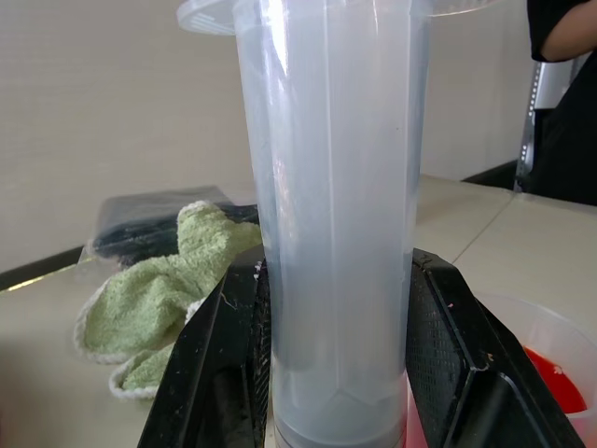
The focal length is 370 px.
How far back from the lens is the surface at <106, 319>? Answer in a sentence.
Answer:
The camera is separated from the surface at <106, 319> by 33.3 centimetres.
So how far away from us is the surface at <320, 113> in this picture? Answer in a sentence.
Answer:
The camera depth at the surface at <320, 113> is 6.3 centimetres.
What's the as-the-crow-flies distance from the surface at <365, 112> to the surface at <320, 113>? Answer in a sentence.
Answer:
The surface at <365, 112> and the surface at <320, 113> sit about 0.8 centimetres from each other.
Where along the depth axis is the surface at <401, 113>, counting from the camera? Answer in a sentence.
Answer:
The surface at <401, 113> appears at a camera distance of 6.5 centimetres.
